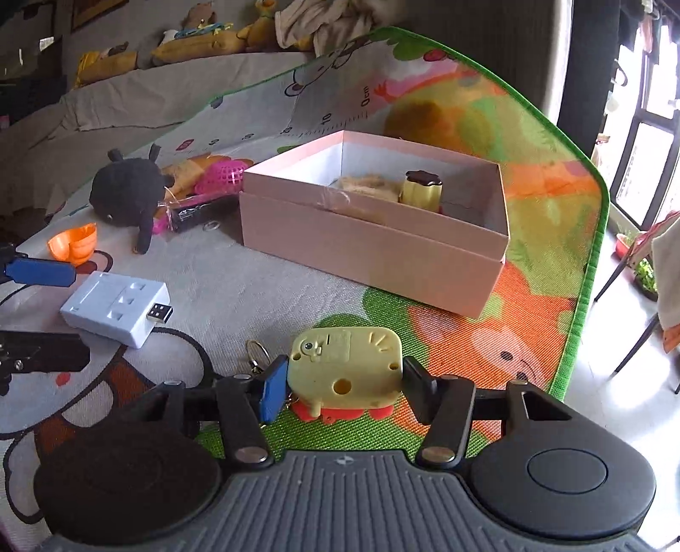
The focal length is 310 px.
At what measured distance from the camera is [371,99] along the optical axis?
50.1cm

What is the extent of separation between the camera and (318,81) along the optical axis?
24.64 inches

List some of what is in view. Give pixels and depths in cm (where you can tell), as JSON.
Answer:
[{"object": "key ring", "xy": [256, 350]}, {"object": "play mat", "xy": [553, 204], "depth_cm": 31.4}, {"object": "yellow pudding-shaped toy", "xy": [423, 190], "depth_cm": 30.3}]

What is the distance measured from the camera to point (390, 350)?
0.442ft

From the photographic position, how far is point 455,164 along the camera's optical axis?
32.7 cm

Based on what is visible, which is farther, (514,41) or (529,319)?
(514,41)

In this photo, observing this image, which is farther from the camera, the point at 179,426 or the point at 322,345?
the point at 322,345

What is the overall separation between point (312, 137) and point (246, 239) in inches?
15.49

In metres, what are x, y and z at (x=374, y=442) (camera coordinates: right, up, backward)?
(0.015, -0.078, -0.143)

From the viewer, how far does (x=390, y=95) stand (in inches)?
18.32

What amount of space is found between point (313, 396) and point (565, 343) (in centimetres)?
19.7

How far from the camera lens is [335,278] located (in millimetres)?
239

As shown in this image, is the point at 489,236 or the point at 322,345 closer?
the point at 322,345

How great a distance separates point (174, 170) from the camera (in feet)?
1.140

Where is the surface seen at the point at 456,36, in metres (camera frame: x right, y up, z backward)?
(0.401, 0.886, -0.812)

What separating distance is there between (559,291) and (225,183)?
0.364 meters

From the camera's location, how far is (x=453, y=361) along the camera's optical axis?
0.612 ft

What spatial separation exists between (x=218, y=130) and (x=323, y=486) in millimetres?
876
